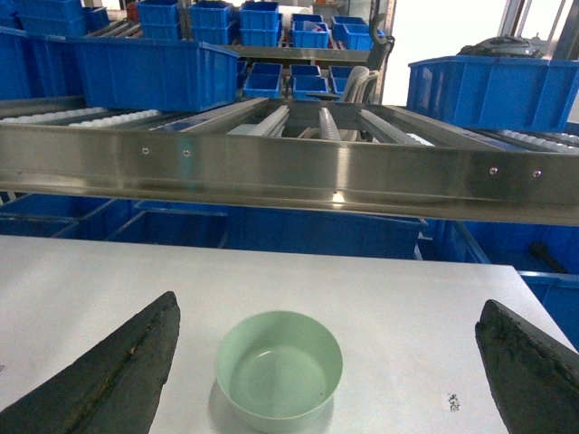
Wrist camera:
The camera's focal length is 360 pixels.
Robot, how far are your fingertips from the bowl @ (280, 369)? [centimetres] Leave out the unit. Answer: 31.3
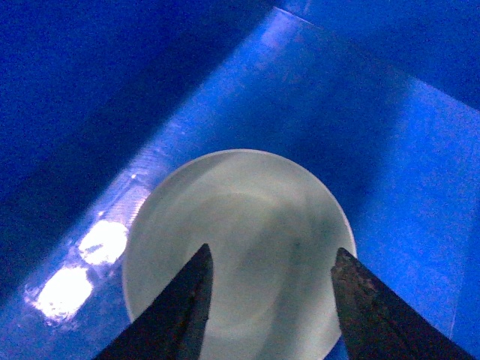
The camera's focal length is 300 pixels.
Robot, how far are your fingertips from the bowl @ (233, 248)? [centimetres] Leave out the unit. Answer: 9.6
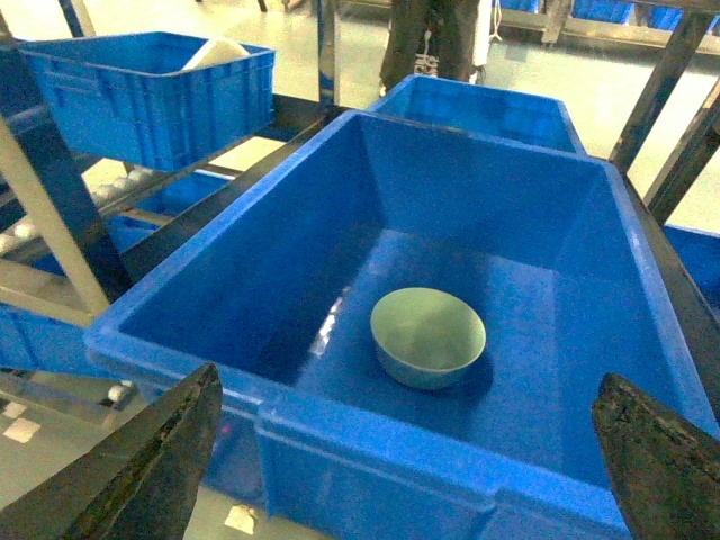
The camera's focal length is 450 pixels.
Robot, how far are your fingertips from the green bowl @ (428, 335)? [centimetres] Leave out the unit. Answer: 42.9
